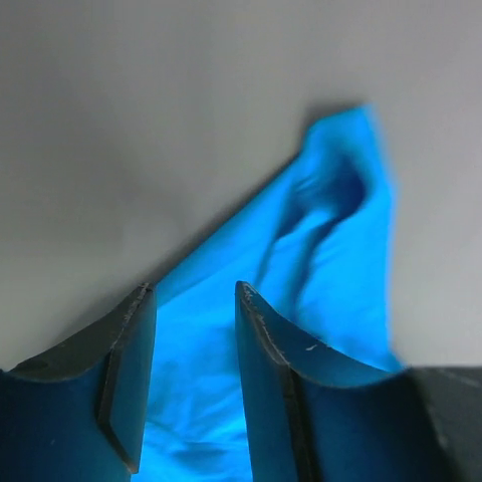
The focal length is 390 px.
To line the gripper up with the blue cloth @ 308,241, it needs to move 0.054 m to the right.
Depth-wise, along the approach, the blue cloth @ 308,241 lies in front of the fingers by 0.038 m.
